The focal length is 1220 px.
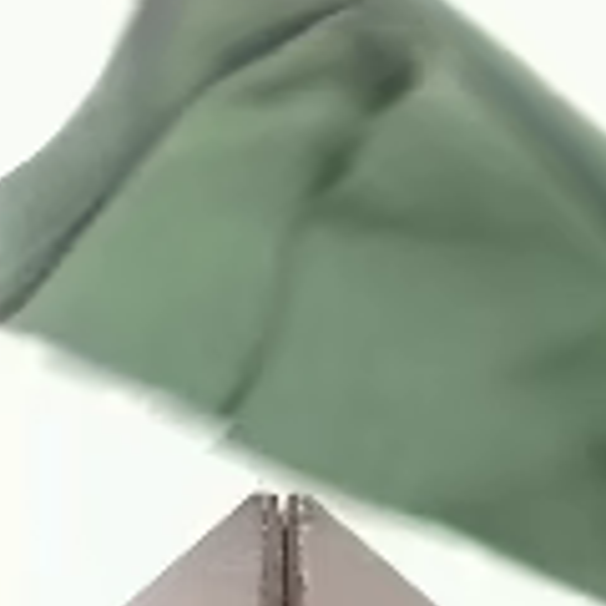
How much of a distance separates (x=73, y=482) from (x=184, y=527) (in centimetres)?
4.0

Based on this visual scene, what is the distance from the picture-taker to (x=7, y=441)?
0.355 m

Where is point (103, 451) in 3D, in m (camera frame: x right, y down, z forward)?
(-0.061, 0.046, 0.369)

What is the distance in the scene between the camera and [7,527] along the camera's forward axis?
356 mm

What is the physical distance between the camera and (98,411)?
36.8 centimetres

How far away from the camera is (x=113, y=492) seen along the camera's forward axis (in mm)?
371

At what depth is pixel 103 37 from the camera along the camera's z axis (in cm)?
36.7

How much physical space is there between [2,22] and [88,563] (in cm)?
16.2

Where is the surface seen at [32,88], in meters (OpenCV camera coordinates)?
(-0.079, -0.063, 0.358)

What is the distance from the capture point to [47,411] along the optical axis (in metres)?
0.361

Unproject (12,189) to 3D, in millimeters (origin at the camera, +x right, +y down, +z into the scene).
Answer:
(-84, -33, 352)

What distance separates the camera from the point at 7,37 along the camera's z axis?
1.162ft

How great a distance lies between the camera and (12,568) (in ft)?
1.169

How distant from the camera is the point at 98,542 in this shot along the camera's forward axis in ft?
1.210

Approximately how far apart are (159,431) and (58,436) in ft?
0.106
